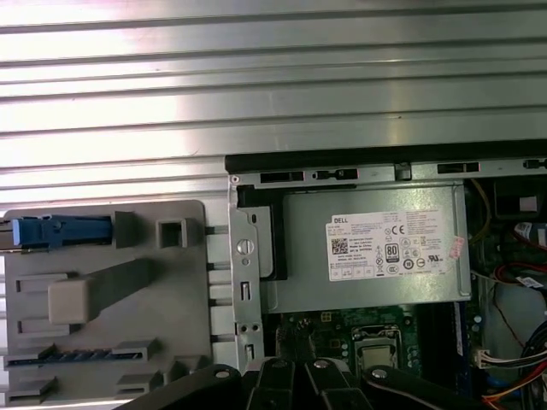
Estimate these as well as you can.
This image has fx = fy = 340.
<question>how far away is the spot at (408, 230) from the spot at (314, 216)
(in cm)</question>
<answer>6.2 cm</answer>
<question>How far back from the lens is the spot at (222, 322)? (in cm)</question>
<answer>37.1 cm</answer>
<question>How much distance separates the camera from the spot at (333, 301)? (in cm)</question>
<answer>21.8 cm</answer>
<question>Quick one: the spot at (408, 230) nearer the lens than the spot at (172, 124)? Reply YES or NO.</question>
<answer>YES</answer>
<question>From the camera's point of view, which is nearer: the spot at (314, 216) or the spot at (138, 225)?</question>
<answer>The spot at (314, 216)</answer>
